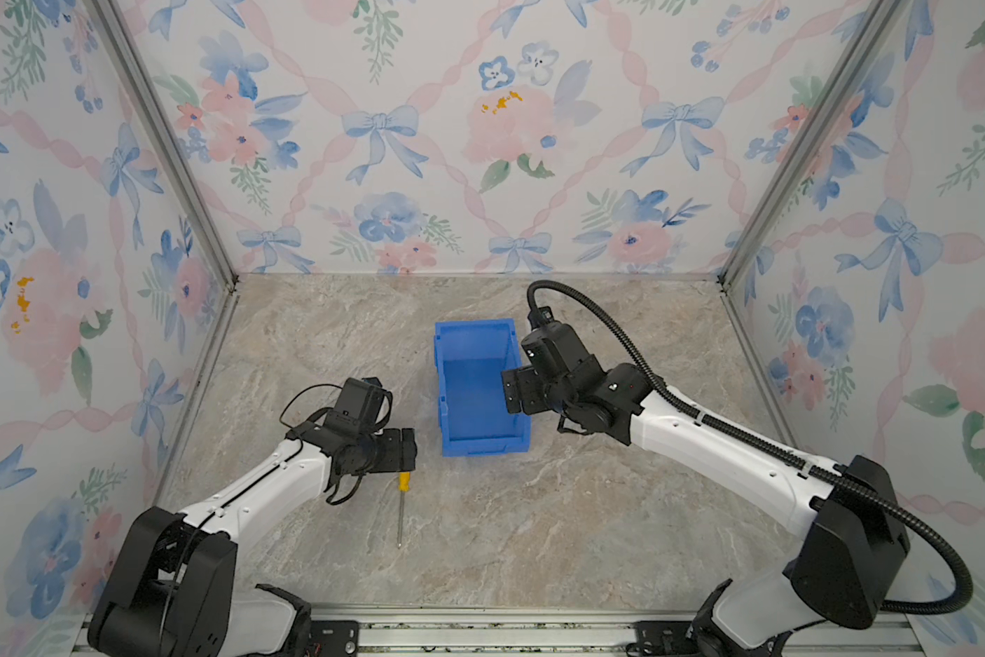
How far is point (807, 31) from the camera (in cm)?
84.4
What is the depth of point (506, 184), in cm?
107.5
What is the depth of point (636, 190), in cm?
109.0
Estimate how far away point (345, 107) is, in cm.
95.0
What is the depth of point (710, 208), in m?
1.114
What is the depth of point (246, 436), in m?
0.974
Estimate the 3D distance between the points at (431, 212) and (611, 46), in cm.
46.3
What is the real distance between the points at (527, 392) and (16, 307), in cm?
65.7
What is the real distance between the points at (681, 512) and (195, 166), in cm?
110.1
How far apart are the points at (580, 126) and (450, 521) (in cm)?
75.0
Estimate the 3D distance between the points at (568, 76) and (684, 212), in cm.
41.4
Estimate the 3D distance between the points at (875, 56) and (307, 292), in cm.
112.6
